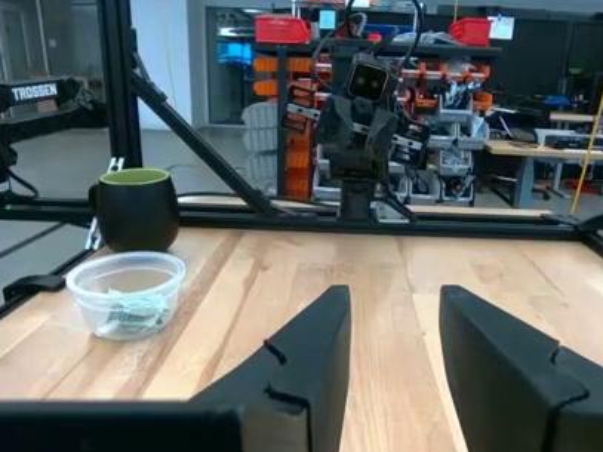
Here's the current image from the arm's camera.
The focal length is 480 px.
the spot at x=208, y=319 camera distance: 50.2 cm.
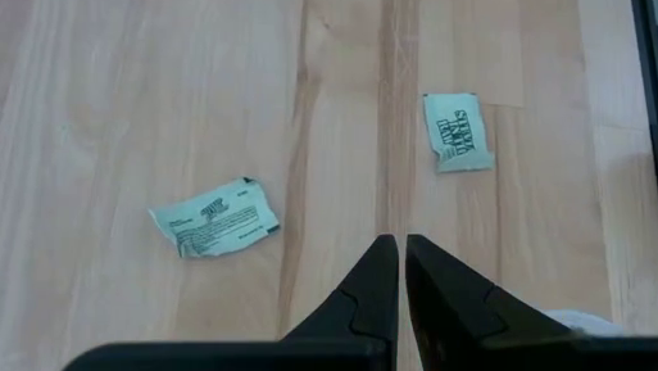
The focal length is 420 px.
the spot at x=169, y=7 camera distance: 23.3 cm.
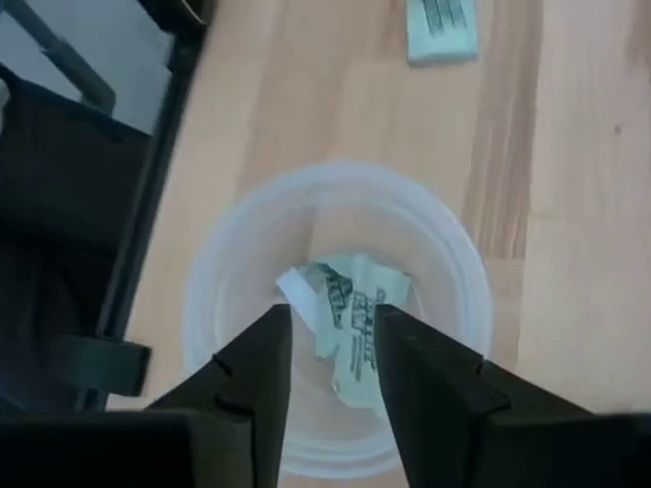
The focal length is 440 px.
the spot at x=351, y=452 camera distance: 18.5 cm.
